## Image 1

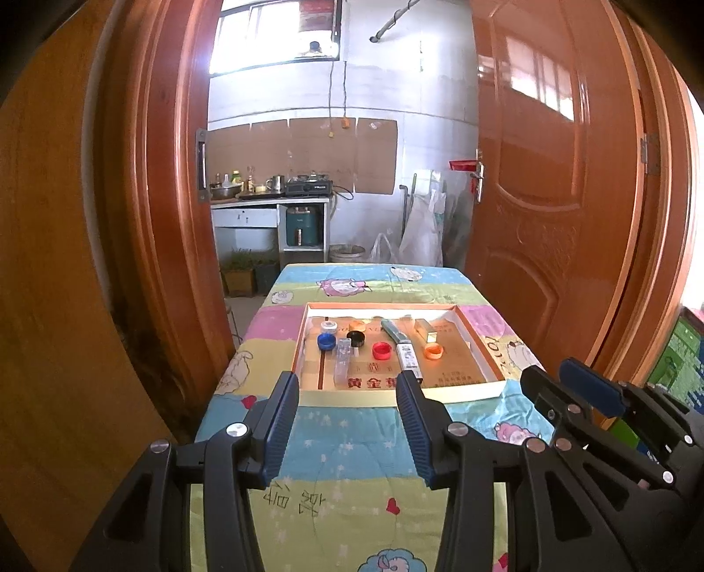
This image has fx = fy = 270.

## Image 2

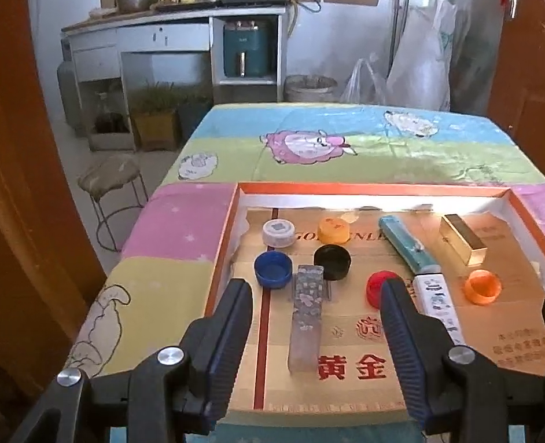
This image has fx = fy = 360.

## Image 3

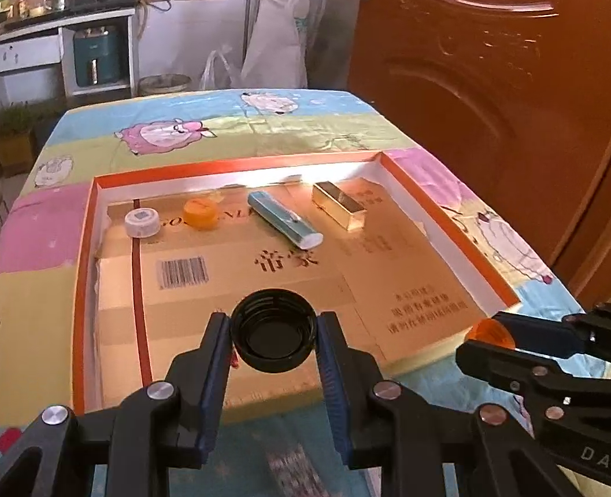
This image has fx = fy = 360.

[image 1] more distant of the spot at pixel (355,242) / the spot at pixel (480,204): the spot at pixel (355,242)
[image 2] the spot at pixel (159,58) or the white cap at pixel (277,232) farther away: the spot at pixel (159,58)
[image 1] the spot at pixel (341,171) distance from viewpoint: 2.0 metres
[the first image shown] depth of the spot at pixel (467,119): 1.8 metres
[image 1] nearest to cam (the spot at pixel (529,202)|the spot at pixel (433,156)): the spot at pixel (529,202)
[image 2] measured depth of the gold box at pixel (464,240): 0.3 metres
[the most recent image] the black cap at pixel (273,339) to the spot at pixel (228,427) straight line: 0.1 metres
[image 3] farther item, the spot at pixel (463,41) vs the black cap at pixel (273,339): the spot at pixel (463,41)
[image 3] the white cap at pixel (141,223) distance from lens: 0.3 metres
